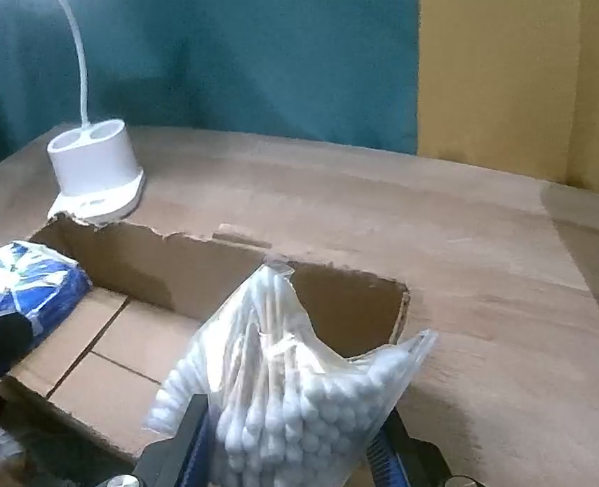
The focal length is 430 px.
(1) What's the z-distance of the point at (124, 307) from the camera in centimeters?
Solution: It's about 29.4cm away.
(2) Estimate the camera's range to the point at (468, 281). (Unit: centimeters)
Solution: The point at (468, 281) sits about 29.6cm away.
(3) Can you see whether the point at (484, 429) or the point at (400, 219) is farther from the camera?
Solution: The more distant is the point at (400, 219).
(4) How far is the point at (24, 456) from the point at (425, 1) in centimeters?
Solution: Around 44.8cm.
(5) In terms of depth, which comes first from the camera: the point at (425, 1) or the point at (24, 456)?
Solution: The point at (24, 456) is nearer the lens.
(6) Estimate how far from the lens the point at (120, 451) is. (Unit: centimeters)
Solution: Depth: 14.6cm.
